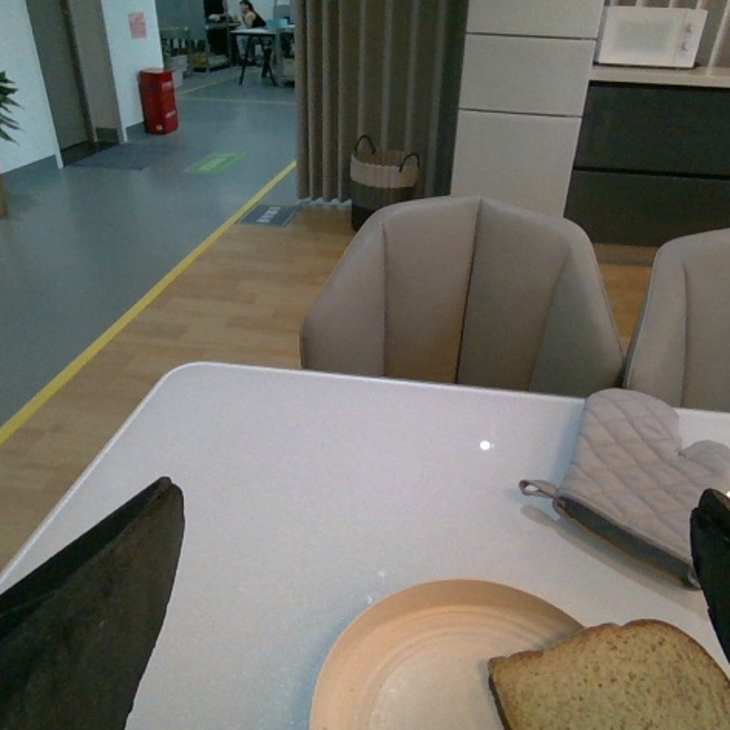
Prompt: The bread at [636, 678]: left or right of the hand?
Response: I'm going with right.

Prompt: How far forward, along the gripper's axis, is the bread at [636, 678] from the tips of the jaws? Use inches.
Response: About 6.9 in, forward only.

